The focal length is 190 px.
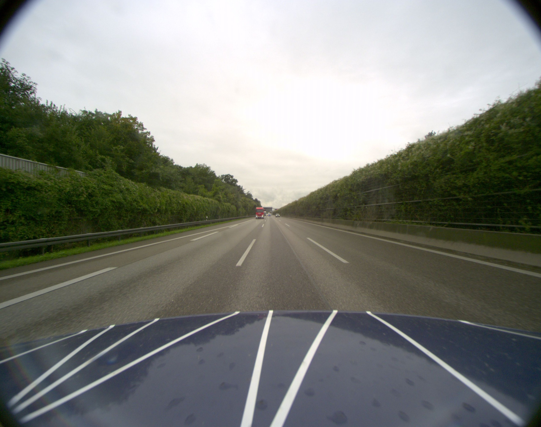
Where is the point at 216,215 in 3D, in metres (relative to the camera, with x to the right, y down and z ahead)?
(-11.17, -0.11, 38.89)

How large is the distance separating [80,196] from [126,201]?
3.18 metres

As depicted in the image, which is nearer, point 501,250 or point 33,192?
point 501,250

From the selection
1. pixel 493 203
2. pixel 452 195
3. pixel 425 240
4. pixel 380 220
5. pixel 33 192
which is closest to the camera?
pixel 493 203

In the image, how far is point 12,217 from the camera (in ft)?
26.0

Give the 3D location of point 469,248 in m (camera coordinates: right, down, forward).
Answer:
(6.38, 1.04, 6.13)

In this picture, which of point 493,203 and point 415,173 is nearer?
point 493,203

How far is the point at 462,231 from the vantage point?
23.1 feet

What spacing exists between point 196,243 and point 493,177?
12.9m

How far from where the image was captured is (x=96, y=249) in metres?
10.3

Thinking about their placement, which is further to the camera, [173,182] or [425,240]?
[173,182]

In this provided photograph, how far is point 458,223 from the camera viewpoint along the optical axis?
7231 mm

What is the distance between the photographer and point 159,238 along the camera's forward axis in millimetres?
14632

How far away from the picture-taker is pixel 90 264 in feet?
22.9

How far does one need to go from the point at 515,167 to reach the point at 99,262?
14.1m

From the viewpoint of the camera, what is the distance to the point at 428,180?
27.6ft

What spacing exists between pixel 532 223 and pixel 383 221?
6716mm

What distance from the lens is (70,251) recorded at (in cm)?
1018

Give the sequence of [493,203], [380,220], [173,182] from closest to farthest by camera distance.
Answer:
[493,203] < [380,220] < [173,182]

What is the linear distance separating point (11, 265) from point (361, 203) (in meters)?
18.6

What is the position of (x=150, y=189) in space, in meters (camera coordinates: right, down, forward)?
(-11.01, -2.38, 17.30)

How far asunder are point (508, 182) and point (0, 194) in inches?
694

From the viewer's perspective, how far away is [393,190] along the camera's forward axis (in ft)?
36.9
